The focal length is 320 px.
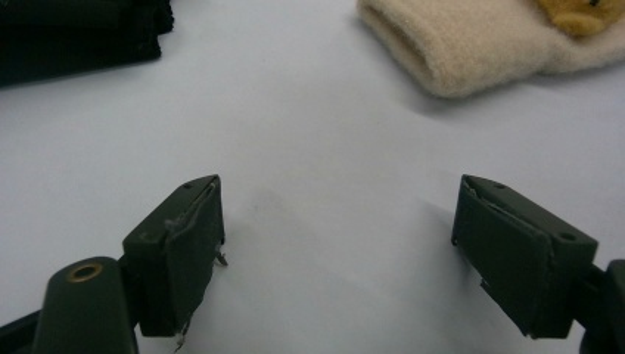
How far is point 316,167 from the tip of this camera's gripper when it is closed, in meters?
0.01

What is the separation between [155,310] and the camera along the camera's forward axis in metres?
0.06

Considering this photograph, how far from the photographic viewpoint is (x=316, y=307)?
3.75 inches

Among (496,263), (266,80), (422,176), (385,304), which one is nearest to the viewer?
(496,263)

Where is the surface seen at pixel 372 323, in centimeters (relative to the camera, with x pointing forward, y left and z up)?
(9.3, -1.8, -4.3)

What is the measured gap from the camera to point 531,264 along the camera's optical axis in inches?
2.46

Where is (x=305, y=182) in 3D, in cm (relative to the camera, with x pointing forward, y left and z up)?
(11.5, 0.2, -0.2)

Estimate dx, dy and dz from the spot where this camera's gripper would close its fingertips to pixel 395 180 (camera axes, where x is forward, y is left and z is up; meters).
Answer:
(0.003, -0.021, 0.005)

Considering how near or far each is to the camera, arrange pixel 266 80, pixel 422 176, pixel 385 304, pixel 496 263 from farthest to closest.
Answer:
pixel 266 80 > pixel 422 176 > pixel 385 304 > pixel 496 263

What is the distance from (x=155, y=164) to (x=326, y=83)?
3.00 inches

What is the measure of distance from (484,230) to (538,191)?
5.5 cm

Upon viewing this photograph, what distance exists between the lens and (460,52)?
116mm

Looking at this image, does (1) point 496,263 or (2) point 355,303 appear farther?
(2) point 355,303

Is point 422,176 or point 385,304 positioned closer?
point 385,304

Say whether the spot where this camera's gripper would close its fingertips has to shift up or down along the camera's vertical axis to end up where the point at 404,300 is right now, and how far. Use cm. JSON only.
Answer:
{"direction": "down", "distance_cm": 3.1}

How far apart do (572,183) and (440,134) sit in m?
0.05

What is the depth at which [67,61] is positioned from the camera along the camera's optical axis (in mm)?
138

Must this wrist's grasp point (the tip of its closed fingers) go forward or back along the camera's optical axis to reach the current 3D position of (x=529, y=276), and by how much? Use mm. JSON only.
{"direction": "back", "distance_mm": 49}

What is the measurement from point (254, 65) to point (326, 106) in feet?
0.13

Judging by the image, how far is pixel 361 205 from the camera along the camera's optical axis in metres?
0.11

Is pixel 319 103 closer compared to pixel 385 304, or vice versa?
pixel 385 304

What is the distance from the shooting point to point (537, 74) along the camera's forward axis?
0.14m

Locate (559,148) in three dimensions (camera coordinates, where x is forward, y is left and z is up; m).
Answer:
(0.122, -0.095, 0.011)

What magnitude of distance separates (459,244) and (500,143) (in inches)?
1.92

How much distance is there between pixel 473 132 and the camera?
0.412 feet

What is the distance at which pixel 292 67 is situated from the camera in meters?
0.14

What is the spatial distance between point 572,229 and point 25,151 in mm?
173
